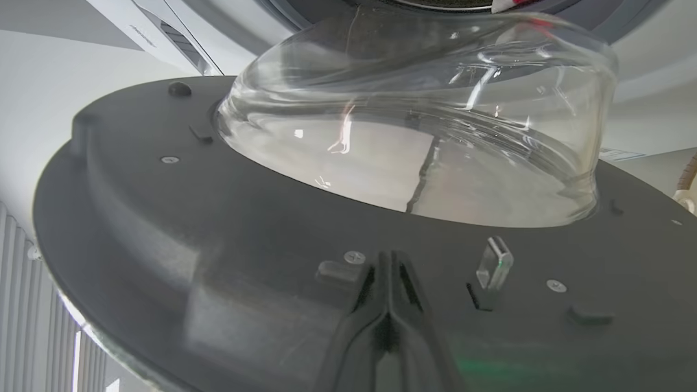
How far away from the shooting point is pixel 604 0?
0.931 feet

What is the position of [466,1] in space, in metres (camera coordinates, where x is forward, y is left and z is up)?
(0.403, -0.137, 0.226)

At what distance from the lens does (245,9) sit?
0.385m

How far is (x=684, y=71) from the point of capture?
0.937 feet

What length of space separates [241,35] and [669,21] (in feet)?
1.361

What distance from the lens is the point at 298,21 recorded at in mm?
365

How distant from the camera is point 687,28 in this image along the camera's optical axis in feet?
0.805

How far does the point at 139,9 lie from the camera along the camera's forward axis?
0.398 metres

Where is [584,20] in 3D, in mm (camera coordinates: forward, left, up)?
(304, -215, 161)

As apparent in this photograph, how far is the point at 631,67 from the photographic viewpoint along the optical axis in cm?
31.0

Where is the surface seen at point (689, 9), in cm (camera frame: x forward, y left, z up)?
(22.9, -24.8, 13.9)

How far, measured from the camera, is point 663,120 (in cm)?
39.6

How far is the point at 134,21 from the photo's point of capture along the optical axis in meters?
0.433
